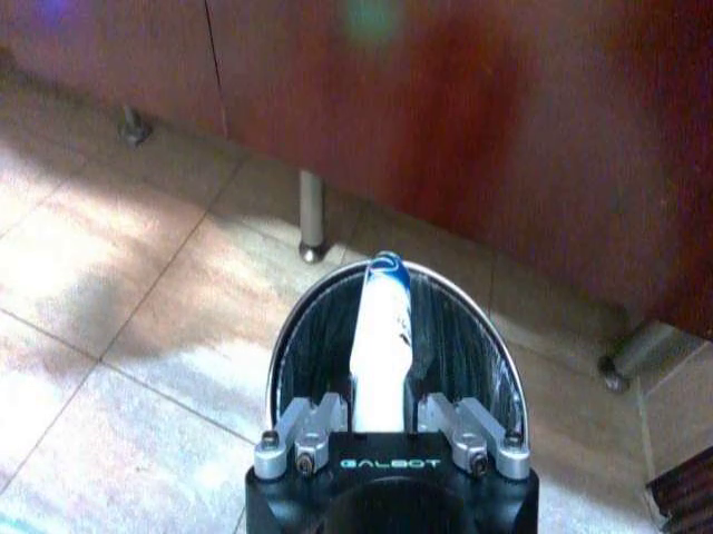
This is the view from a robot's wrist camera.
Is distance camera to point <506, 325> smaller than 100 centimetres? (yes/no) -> yes
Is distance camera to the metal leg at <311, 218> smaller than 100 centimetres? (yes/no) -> yes
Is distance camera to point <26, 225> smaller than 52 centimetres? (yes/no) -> no
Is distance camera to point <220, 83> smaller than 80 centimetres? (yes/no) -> yes
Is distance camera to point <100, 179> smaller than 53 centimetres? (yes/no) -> no
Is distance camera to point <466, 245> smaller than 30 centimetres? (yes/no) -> no
